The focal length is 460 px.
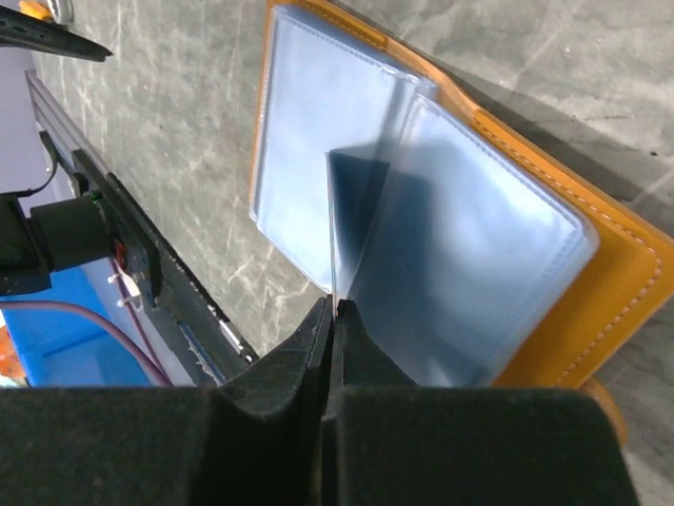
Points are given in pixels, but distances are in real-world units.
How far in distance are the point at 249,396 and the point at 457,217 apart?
74mm

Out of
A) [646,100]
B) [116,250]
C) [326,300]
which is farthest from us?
[116,250]

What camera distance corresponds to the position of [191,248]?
0.33 meters

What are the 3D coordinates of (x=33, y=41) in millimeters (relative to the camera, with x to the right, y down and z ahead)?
(-90, -62, 137)

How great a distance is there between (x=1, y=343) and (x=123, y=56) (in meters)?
0.73

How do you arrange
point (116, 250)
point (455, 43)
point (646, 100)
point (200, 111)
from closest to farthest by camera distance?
point (646, 100), point (455, 43), point (200, 111), point (116, 250)

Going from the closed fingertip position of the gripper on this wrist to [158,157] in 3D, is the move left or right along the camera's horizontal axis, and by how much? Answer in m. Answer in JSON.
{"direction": "left", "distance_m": 0.125}

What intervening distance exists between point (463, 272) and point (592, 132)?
0.150 ft

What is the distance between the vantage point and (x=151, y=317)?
46.8 centimetres

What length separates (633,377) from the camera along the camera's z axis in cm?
11.1

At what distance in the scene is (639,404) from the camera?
0.11 meters

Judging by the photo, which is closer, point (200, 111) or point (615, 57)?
point (615, 57)

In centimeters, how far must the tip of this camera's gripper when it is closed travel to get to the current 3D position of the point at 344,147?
5.3

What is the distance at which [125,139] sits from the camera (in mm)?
370

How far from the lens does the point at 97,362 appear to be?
2.008 feet

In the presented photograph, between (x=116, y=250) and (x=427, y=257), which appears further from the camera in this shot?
(x=116, y=250)

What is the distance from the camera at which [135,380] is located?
601 millimetres

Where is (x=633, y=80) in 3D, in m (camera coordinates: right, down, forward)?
(0.062, -0.036, 0.092)

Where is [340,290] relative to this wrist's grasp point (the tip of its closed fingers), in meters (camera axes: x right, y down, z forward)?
(0.002, -0.004, 0.016)

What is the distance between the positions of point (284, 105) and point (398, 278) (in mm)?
77

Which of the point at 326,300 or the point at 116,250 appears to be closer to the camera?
the point at 326,300

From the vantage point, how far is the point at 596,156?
0.336 ft

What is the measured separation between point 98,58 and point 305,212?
0.09m

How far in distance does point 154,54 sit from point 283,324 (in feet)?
0.59

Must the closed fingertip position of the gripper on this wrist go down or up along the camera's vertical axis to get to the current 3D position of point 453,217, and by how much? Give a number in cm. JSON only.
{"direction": "up", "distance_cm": 2.7}

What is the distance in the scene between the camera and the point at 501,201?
0.359 feet

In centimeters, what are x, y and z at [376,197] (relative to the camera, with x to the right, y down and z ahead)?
(1.3, -1.8, 14.5)
